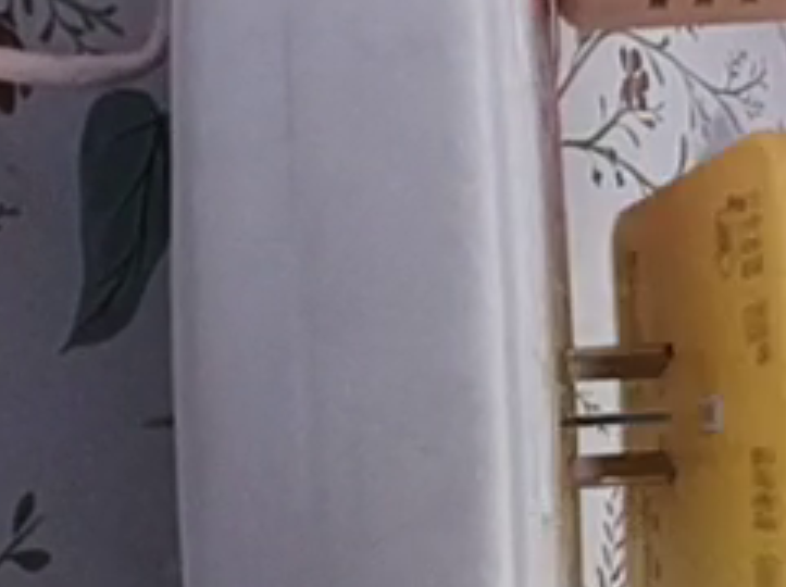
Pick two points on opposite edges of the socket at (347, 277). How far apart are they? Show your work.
True size ≈ 3.0 cm
Endpoints: (176, 285), (547, 269)
Size in pixels = √((547 - 176)² + (285 - 269)²) = 371 px
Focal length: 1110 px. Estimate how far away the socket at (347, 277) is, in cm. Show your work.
Distance from the camera = focal length × true size / size in pixels = 1110 × 3.0 / 371 = 9.0 cm
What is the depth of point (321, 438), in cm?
8.5
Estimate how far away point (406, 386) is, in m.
0.085
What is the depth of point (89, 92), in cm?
12.9
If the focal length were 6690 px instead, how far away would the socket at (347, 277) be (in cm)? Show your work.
Distance from the camera = focal length × true size / size in pixels = 6690 × 3.0 / 371 = 54.1 cm
